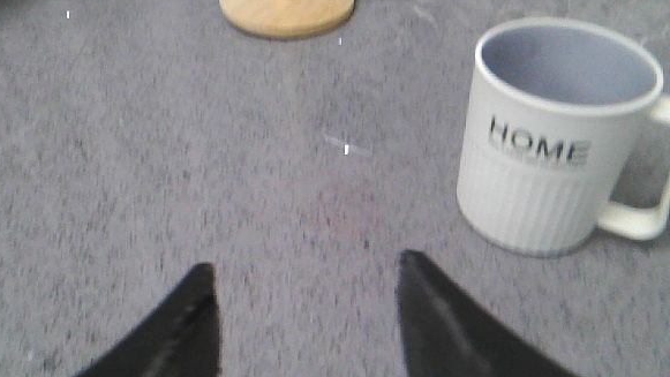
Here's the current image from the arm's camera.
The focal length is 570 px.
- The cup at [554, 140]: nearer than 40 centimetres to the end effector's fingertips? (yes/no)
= Yes
